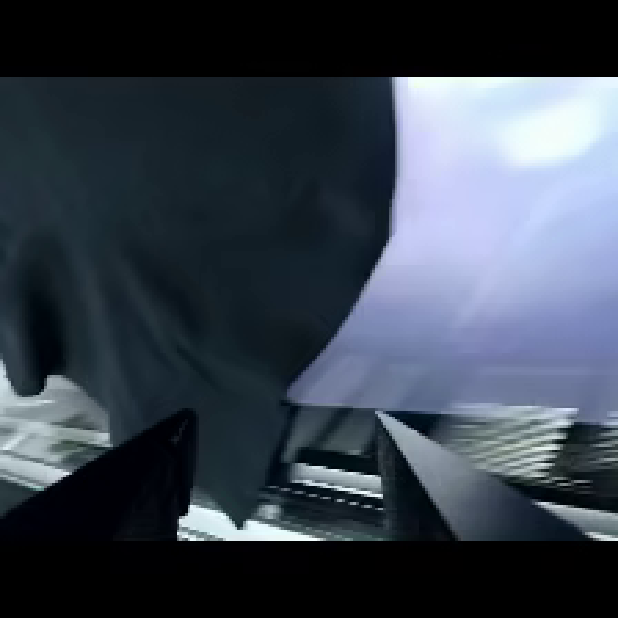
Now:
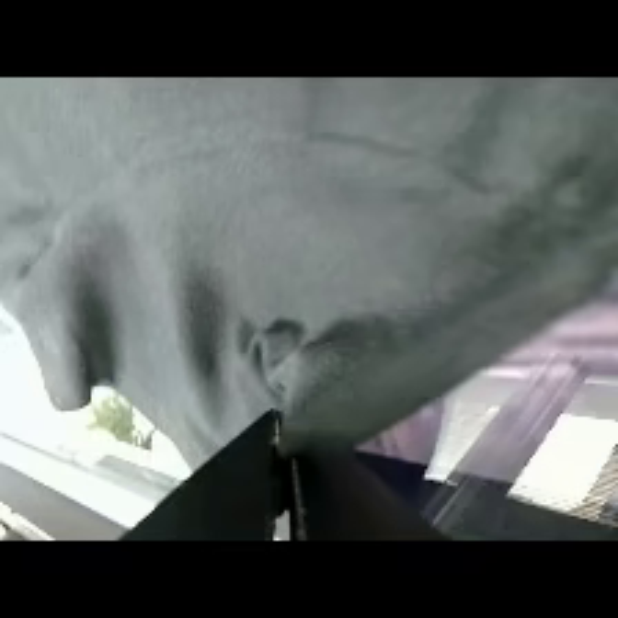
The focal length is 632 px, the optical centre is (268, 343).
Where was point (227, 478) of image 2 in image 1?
on the gripper
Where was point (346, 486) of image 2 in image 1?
on the gripper
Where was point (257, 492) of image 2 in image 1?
on the gripper
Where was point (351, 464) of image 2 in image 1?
on the gripper
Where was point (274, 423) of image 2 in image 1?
on the gripper
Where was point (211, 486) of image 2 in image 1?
on the gripper
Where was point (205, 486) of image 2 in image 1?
on the gripper
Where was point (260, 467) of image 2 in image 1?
on the gripper
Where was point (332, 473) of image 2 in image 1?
on the gripper
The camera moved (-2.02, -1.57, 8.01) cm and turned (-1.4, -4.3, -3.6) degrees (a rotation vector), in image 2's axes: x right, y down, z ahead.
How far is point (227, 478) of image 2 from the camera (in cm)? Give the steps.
In image 1: it moves with the camera, so can't triangulate
Depth ≈ 12.0 cm
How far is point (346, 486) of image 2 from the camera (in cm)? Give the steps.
In image 1: it moves with the camera, so can't triangulate
Depth ≈ 11.7 cm
